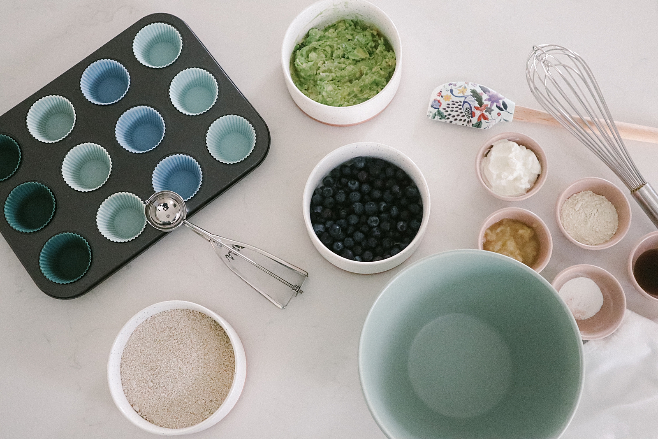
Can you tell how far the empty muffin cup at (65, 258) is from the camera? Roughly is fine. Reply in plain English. Around 74 cm.
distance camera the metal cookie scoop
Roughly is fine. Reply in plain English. 71 cm.
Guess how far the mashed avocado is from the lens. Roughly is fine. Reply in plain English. It's roughly 72 cm from the lens.
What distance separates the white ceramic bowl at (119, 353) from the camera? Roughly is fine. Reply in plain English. Around 67 cm.
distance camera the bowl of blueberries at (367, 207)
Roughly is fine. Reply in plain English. It's roughly 68 cm from the lens.
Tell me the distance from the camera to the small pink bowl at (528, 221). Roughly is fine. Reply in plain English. About 68 cm from the camera.
